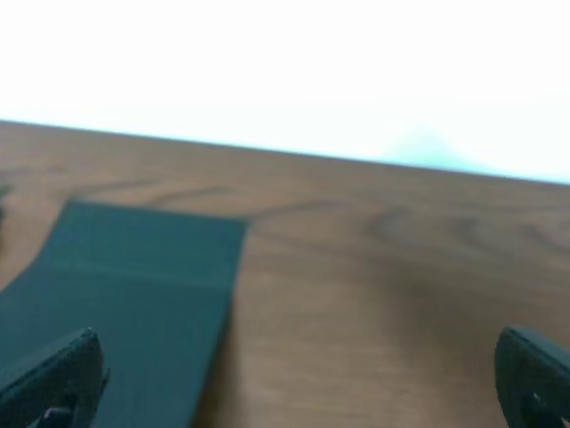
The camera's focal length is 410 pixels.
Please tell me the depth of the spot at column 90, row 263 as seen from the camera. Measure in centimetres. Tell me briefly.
About 39.7 centimeters.
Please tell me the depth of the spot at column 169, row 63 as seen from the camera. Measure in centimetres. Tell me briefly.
About 43.0 centimeters.
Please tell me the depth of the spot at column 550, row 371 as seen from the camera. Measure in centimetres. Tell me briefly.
About 7.4 centimeters.
